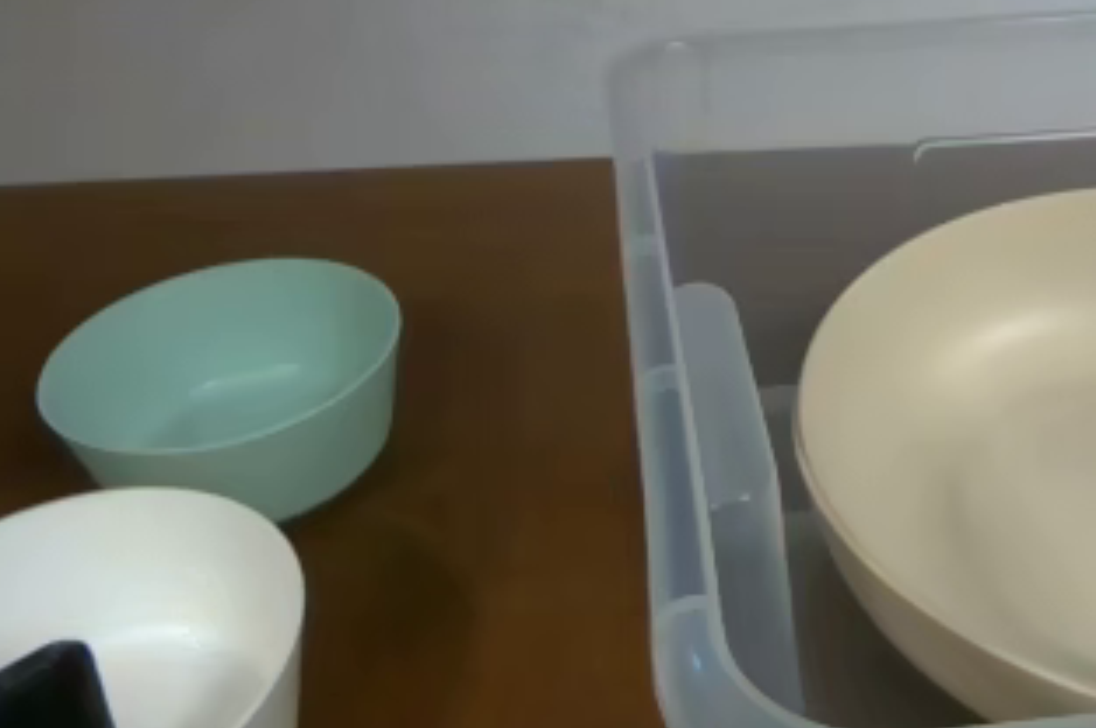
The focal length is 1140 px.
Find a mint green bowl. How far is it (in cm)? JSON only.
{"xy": [218, 386], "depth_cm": 43.1}
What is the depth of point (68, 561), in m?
0.31
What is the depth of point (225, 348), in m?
0.43
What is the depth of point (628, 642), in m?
0.32
